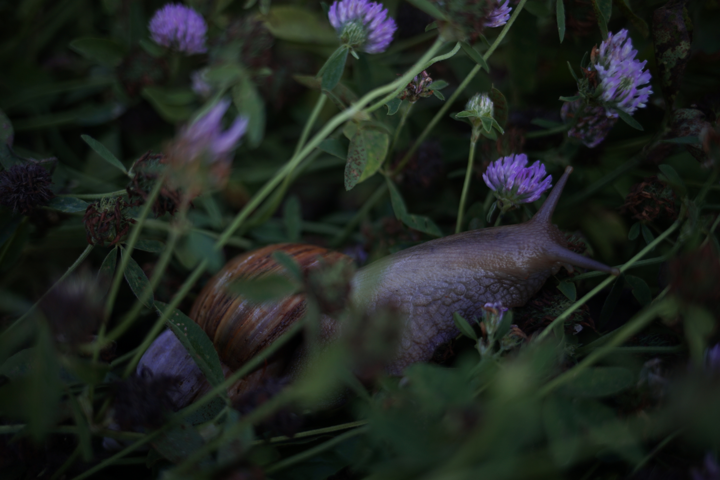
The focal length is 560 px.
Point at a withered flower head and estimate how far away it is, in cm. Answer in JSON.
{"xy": [204, 150], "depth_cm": 13.0}
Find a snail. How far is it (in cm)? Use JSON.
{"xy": [383, 286], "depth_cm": 20.1}
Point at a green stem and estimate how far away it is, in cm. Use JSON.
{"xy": [319, 138], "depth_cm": 15.4}
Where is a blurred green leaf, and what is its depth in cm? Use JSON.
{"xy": [195, 344], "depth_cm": 17.3}
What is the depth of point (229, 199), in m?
0.272
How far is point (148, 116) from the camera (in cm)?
27.2
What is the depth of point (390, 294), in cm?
20.1
